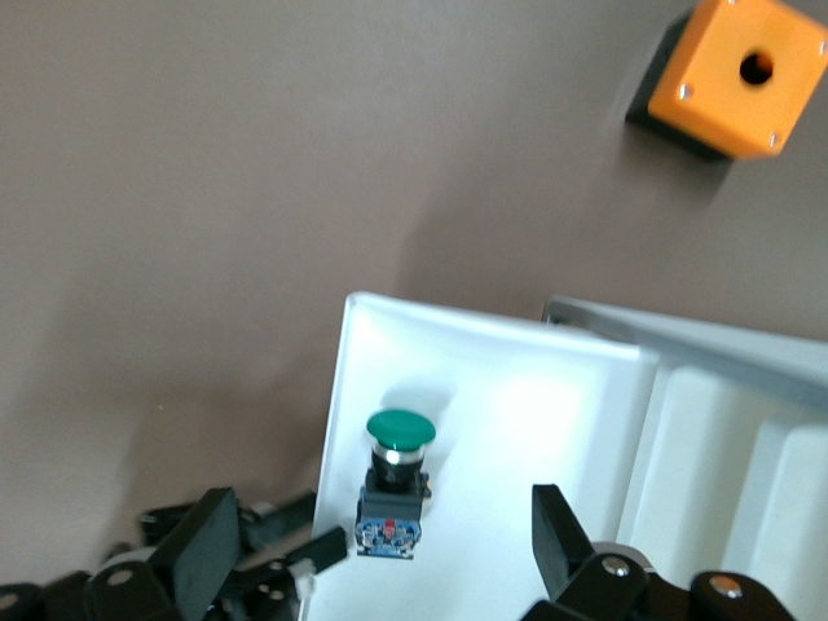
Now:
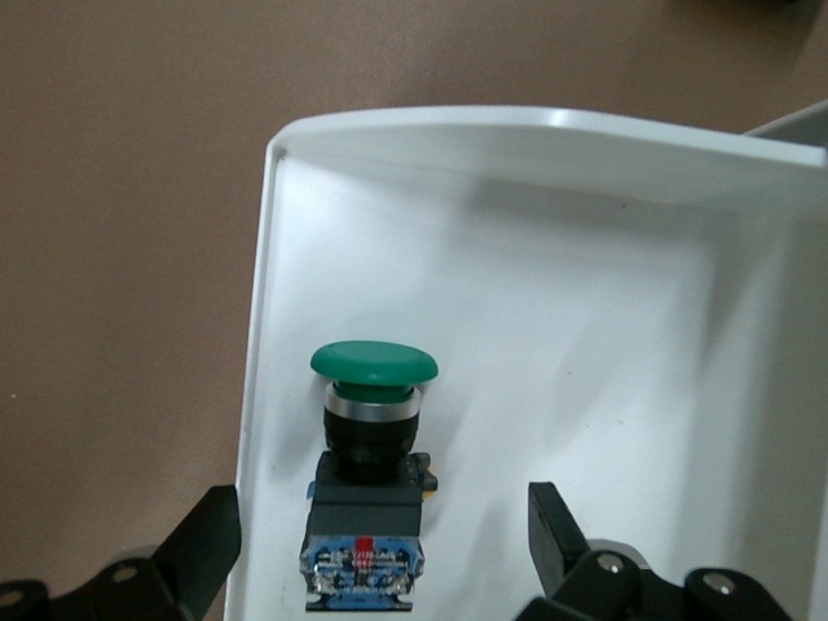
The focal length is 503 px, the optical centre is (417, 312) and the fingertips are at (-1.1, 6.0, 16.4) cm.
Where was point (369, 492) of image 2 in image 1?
[393, 496]
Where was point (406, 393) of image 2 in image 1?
[417, 447]
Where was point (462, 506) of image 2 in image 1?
[445, 502]
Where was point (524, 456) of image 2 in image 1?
[484, 475]
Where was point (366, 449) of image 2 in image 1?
[394, 475]
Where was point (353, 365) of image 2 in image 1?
[389, 432]
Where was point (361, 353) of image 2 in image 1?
[394, 424]
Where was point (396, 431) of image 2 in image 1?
[410, 467]
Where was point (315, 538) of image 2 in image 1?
[363, 518]
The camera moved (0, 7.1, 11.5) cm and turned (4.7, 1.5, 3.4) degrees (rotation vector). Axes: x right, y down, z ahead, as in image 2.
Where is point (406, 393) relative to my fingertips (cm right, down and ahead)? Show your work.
Match in image 1: (417, 447)
Lens distortion: small
With the camera's turn undone = (417, 447) rotated by (-4.7, -1.5, -3.4) degrees = (413, 492)
Disparity in y = 492 - 393 = 99 px
Pixels from centre = 492 - 312 = 180 px
Depth = (focal length × move down - pixels from centre × move ahead) / disparity = (503 × 7.1 - 180 × 11.5) / 99 = (3571.3 - 2070) / 99 = 1501.3 / 99 = 15.2 cm
Right of the camera = (x - centre x) × depth / focal length = (406 - 417) × 15.2 / 503 = -0.3 cm
Down from the camera = (y - centre y) × depth / focal length = (393 - 312) × 15.2 / 503 = 2.4 cm
From the fingertips = (right, down, depth) - fingertips = (-0.3, 2.4, 15.2) - (-1.1, 6.0, 16.4) = (0.8, -3.6, -1.2) cm
Between the fingers? no
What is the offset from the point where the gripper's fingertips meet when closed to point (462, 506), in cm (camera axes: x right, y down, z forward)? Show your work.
Match in image 1: (445, 502)
Lens distortion: small
With the camera's turn undone = (445, 502) rotated by (-4.7, -1.5, -3.4) degrees = (445, 549)
Disparity in y = 549 - 506 = 43 px
Pixels from centre = 549 - 312 = 237 px
Depth = (focal length × move down - pixels from centre × move ahead) / disparity = (503 × 7.1 - 237 × 11.5) / 43 = (3571.3 - 2725.5) / 43 = 845.8 / 43 = 19.7 cm
Right of the camera = (x - centre x) × depth / focal length = (462 - 417) × 19.7 / 503 = 1.8 cm
Down from the camera = (y - centre y) × depth / focal length = (506 - 312) × 19.7 / 503 = 7.6 cm
From the fingertips = (right, down, depth) - fingertips = (1.8, 7.6, 19.7) - (-1.1, 6.0, 16.4) = (2.9, 1.6, 3.3) cm
Between the fingers? no
